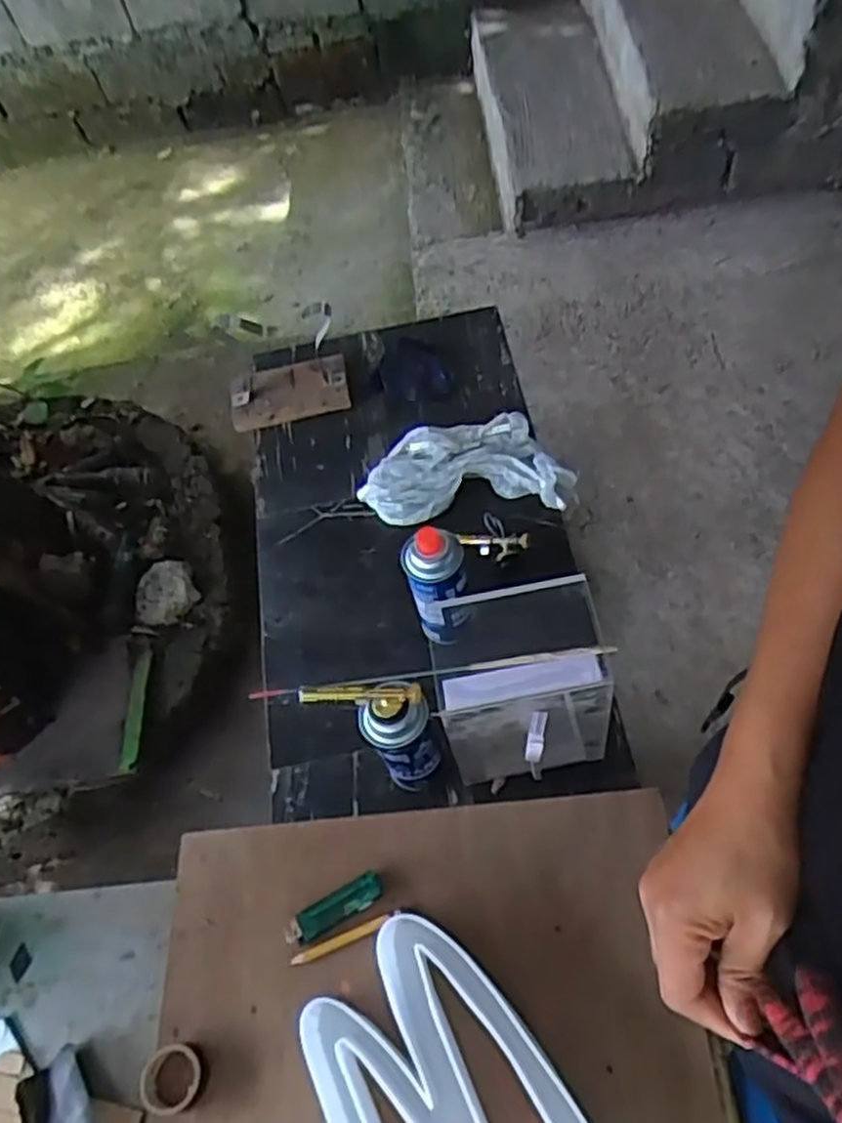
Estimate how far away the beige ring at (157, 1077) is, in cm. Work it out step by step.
Edges: (171, 1043), (171, 1116)
Real size ≈ 5.4 cm
Size in the image = 1116 - 1043 = 73 px
Focal length ≈ 780 px
Depth = focal length * real size / size in the image = 780 * 5.4 / 73 = 57.7 cm
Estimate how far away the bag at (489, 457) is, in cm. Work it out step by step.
Edges: (356, 495), (576, 474)
Real size ≈ 30.3 cm
Size in the image = sqrt((576 - 356)^2 + (495 - 474)^2) = 221 px
Depth = focal length * real size / size in the image = 780 * 30.3 / 221 = 106.9 cm
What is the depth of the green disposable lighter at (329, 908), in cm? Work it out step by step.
Edges: (287, 939), (383, 882)
Real size ≈ 9.2 cm
Size in the image = sqrt((383 - 287)^2 + (939 - 882)^2) = 112 px
Depth = focal length * real size / size in the image = 780 * 9.2 / 112 = 64.1 cm
